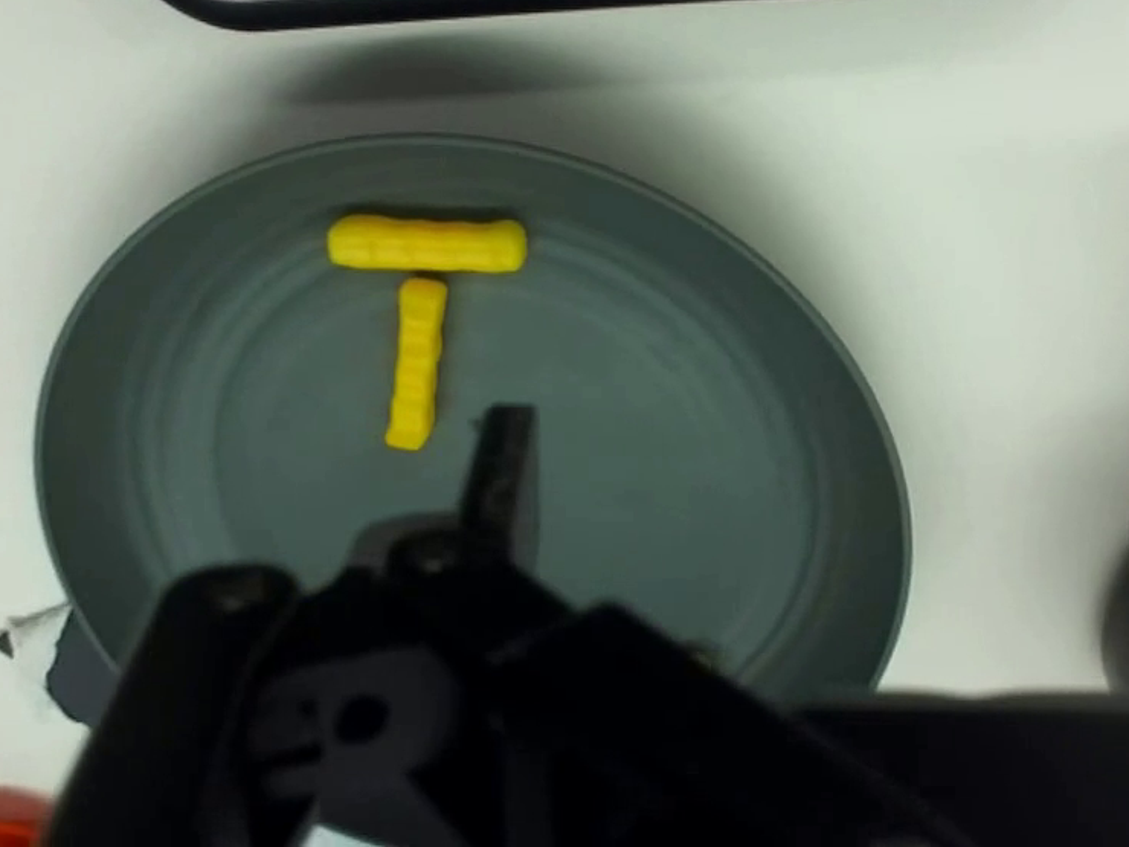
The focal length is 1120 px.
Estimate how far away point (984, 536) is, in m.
0.347
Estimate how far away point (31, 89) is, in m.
0.313
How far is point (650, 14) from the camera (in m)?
0.287
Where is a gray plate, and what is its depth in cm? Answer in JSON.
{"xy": [717, 463], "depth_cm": 33.5}
